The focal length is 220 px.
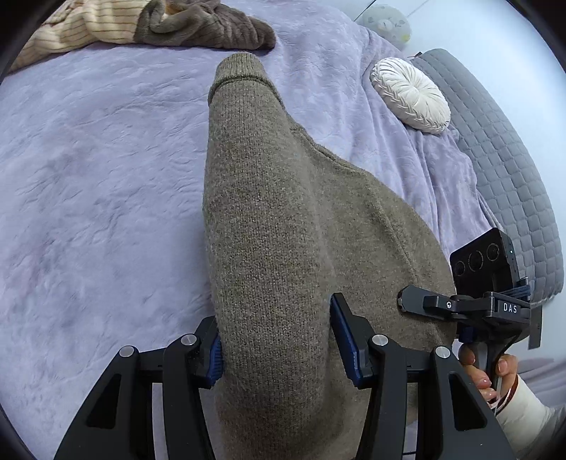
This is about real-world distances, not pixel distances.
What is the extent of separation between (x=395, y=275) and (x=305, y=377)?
13.7cm

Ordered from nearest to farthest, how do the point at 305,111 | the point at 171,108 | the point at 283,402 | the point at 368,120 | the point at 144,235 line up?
the point at 283,402, the point at 144,235, the point at 171,108, the point at 305,111, the point at 368,120

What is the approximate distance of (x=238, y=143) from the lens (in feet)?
0.320

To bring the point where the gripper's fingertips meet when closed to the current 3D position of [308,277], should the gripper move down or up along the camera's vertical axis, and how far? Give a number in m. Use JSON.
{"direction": "up", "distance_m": 0.019}

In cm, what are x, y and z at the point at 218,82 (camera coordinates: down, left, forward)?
(-9.8, 4.1, 10.5)

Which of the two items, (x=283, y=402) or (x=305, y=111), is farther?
(x=305, y=111)

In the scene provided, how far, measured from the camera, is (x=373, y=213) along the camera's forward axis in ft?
0.651

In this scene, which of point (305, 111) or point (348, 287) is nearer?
point (348, 287)

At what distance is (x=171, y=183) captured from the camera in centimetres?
20.5

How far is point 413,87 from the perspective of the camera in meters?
0.558

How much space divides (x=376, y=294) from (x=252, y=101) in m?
0.164

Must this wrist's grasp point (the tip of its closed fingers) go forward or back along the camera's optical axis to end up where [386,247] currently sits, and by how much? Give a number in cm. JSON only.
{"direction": "forward", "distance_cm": 5.9}

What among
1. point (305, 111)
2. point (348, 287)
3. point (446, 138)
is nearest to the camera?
point (348, 287)

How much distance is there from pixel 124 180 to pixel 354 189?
0.779 ft

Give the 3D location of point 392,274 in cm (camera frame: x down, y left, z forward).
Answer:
(3.1, -9.8, 17.8)

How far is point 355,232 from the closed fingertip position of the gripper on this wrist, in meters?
0.086

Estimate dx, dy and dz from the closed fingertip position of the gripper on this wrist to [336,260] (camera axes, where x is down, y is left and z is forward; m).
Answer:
(-0.020, -0.037, 0.020)

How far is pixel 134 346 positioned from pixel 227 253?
0.480 feet

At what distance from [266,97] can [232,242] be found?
8.7cm

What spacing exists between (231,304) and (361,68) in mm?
845

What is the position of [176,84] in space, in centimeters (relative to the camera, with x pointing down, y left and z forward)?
(-24.1, 16.5, 24.2)

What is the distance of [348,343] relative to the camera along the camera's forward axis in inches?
3.06

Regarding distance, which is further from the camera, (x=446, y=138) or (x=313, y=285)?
(x=446, y=138)

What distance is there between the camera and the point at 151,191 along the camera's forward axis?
0.190 metres

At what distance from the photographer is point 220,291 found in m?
0.088

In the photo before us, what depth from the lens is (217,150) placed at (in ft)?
0.330

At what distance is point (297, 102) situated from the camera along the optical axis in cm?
35.6
